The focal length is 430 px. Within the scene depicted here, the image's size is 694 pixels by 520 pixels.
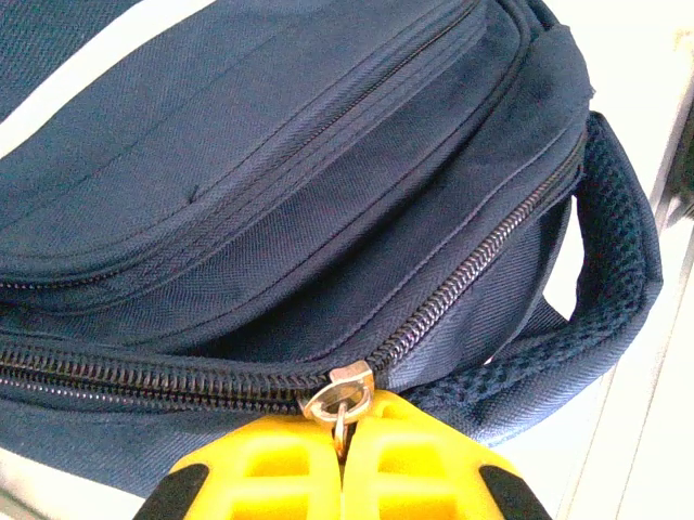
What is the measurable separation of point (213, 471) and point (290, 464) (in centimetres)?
1.5

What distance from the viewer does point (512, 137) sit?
0.142 m

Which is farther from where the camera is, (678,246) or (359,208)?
(678,246)

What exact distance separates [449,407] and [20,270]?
12.0cm

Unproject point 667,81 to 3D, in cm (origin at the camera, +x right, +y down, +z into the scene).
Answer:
(24.7, -13.7, 31.8)

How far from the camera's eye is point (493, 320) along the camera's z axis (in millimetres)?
123

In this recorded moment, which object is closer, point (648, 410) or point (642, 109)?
point (648, 410)

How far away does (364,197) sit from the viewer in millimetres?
132

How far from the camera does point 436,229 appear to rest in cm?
12.2

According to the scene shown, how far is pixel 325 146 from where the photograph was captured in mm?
134

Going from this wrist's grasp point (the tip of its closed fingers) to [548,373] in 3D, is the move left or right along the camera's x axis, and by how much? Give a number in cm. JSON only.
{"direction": "right", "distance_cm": 5.4}

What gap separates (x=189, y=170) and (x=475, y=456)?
0.108 metres

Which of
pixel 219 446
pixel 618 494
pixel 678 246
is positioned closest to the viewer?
pixel 219 446

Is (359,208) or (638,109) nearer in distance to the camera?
(359,208)

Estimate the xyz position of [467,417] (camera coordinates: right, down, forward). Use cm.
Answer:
(3.2, 3.8, 10.6)

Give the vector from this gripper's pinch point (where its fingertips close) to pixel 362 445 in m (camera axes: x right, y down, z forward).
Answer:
(0.003, -0.005, -0.025)

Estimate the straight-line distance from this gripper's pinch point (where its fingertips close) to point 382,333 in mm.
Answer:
21

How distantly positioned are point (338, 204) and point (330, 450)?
79mm

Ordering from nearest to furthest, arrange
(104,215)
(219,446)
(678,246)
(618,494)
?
(219,446) < (104,215) < (618,494) < (678,246)

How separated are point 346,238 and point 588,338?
7.3cm

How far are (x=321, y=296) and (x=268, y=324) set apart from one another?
17 millimetres

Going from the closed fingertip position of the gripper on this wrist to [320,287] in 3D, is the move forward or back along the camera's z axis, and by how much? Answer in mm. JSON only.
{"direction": "forward", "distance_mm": 30}

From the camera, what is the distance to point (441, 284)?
0.347 feet

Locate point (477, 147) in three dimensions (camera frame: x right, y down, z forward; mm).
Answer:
(47, -39, 144)

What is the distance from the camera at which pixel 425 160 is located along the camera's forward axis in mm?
140

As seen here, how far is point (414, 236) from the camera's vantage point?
123 mm

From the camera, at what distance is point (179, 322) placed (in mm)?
119
